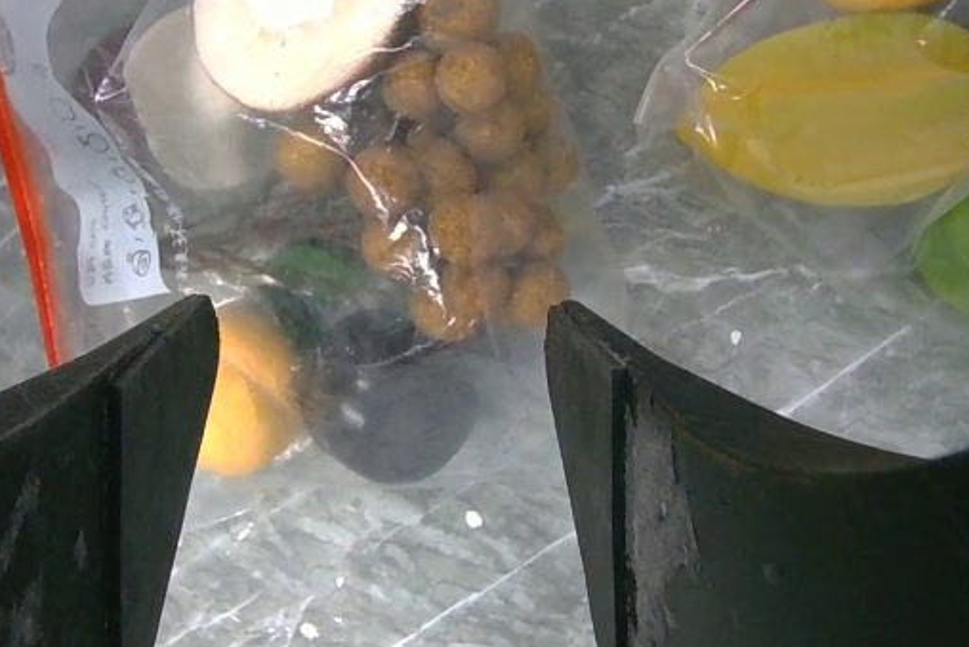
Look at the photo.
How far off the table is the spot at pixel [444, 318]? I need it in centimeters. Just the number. 7.0
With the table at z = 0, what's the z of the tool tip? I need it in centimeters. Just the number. 16.4
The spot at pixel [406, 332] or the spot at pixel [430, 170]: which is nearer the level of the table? spot at pixel [406, 332]
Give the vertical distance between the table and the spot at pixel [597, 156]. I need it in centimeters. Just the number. 0.0
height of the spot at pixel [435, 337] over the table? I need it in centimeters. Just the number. 6.4
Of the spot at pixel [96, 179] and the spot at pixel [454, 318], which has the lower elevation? spot at pixel [96, 179]
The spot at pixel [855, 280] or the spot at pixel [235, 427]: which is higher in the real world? spot at pixel [235, 427]
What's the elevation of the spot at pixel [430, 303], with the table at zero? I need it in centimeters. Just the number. 7.3
